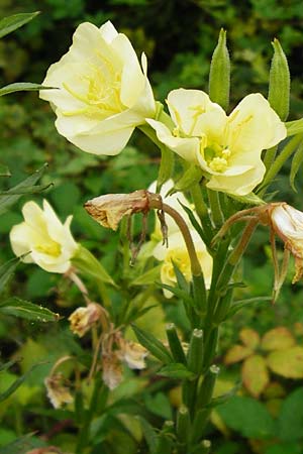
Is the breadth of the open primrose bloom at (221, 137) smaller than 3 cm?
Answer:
No.
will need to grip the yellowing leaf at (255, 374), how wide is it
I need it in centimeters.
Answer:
1.6
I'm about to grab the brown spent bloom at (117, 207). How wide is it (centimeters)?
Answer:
1.6
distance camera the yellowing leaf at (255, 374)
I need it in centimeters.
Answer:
83.8
